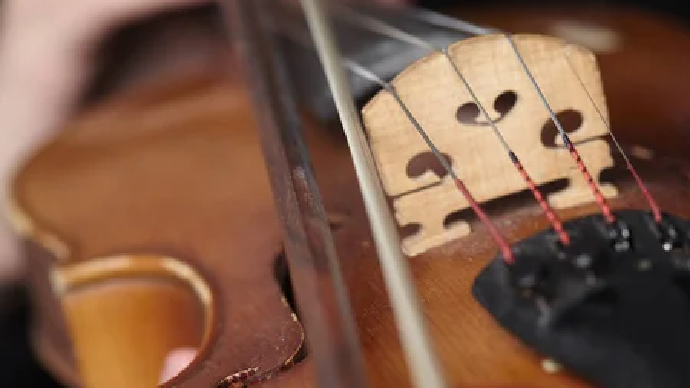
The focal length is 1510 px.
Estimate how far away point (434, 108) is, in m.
0.27
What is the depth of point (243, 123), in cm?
39.6
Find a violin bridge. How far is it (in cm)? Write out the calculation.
Location: (476, 135)
Edges: (381, 172), (601, 86)
Apparent size = √((601 − 381)² + (172 − 86)²) = 236 px
True size ≈ 4.3 cm
Depth = focal length × true size / apparent size = 1510 × 4.3 / 236 = 27.5 cm
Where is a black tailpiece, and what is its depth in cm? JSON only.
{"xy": [629, 321], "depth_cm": 23.0}
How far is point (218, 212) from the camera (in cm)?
35.1
